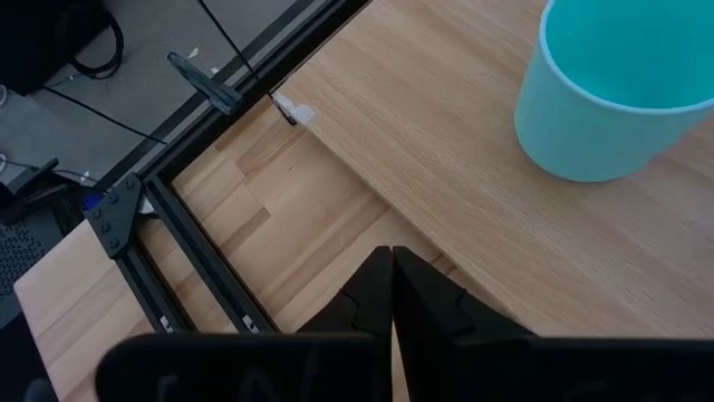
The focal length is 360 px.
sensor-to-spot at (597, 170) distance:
20.2 cm.
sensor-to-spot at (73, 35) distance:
165.0 cm.
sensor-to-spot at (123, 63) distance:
166.7 cm.
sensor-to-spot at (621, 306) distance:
20.4 cm.
